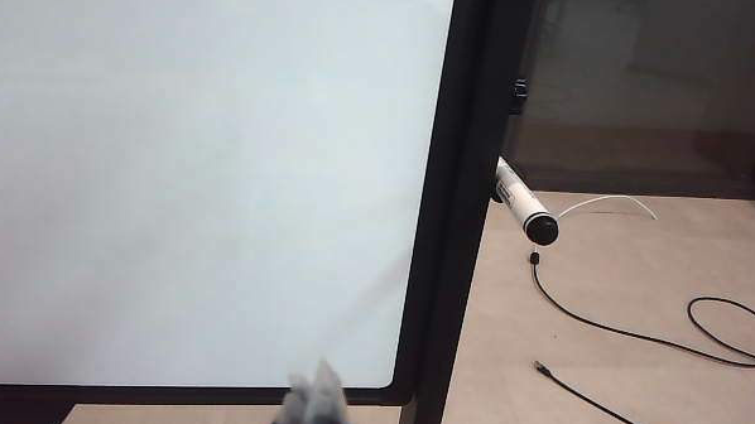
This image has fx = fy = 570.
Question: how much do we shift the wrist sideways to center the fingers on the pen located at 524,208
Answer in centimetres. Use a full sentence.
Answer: Lining my fingers up with the pen located at 524,208 takes a sideways move of 8.4 cm right.

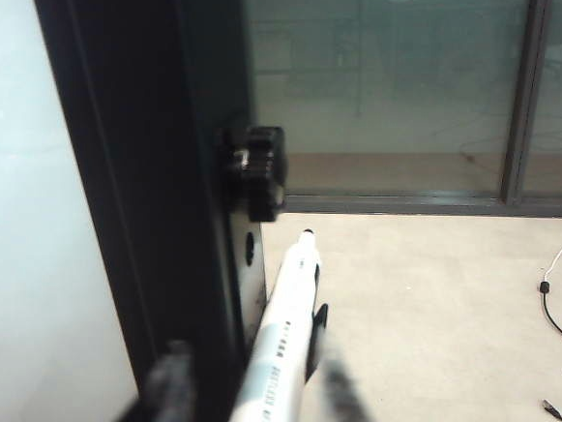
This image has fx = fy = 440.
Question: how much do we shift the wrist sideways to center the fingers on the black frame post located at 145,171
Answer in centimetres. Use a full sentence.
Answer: Lining my fingers up with the black frame post located at 145,171 takes a sideways move of 2.0 cm left.

